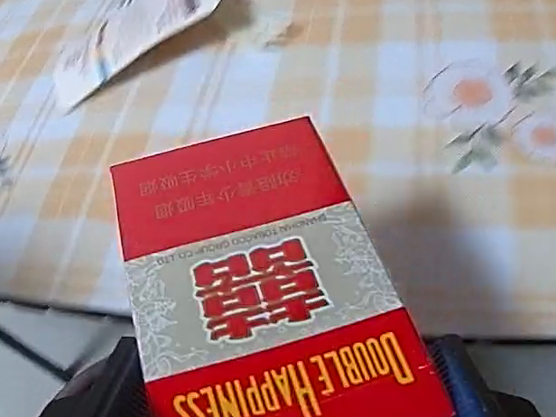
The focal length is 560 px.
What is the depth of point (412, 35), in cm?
26.0
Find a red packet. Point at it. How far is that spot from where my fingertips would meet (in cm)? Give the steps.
Where the fingertips would meet: at (295, 363), depth: about 12.9 cm
Red packet: at (287, 366), depth: about 10.3 cm
Forward = object depth - fingertip depth = 10.3 - 12.9 = -2.6 cm
Right of the fingertips: about -0.2 cm
Down from the fingertips: about -0.7 cm
Total distance = sqrt(forward^2 + right^2 + down^2) = sqrt((-2.6)^2 + (-0.2)^2 + (-0.7)^2) = 2.7 cm
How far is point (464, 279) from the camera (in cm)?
18.8
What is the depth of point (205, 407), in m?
0.10
